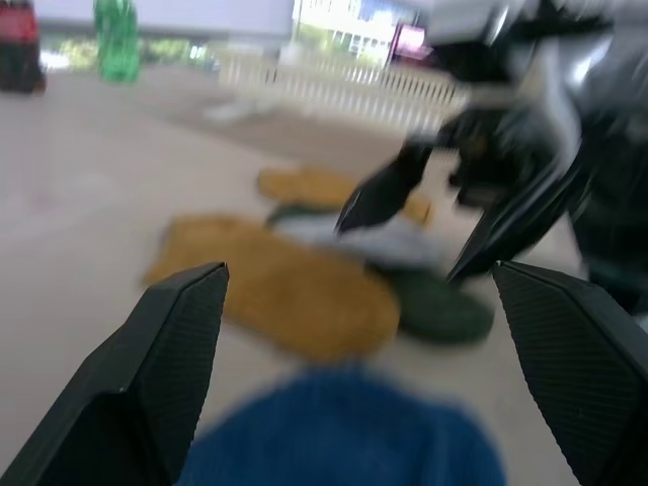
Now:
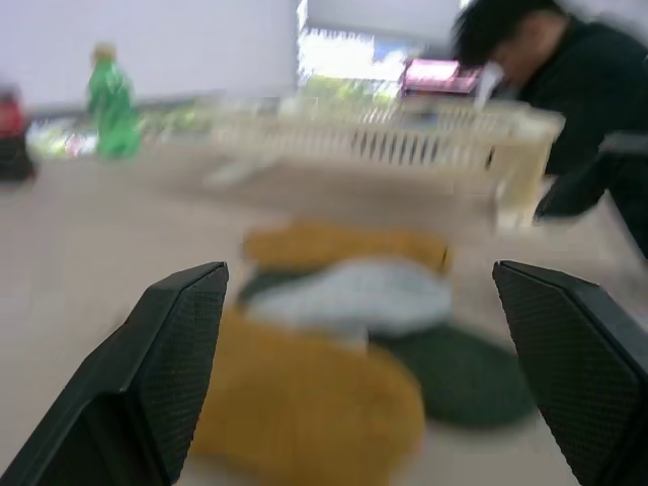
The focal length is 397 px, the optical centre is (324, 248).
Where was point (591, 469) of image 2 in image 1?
on the gripper
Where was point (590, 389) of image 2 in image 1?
on the gripper
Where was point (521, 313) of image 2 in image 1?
on the gripper
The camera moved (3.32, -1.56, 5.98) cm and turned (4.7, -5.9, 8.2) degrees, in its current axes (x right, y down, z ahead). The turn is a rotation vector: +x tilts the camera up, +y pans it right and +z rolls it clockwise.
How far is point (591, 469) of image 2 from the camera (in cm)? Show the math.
Same point in image 1: it moves with the camera, so can't triangulate
Depth ≈ 6.6 cm
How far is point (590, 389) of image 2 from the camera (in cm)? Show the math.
Same point in image 1: it moves with the camera, so can't triangulate
Depth ≈ 6.6 cm
